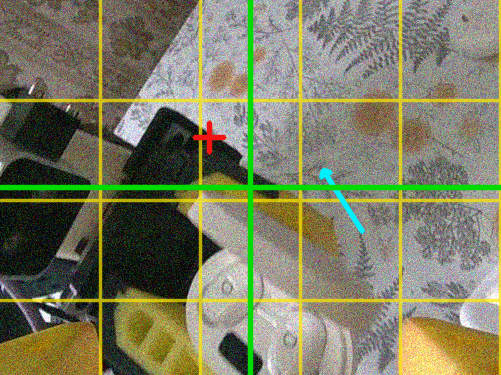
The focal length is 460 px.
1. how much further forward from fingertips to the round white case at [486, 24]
265 millimeters
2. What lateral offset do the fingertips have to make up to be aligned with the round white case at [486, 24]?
172 millimeters to the right
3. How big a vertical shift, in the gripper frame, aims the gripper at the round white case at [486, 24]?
26 millimeters up
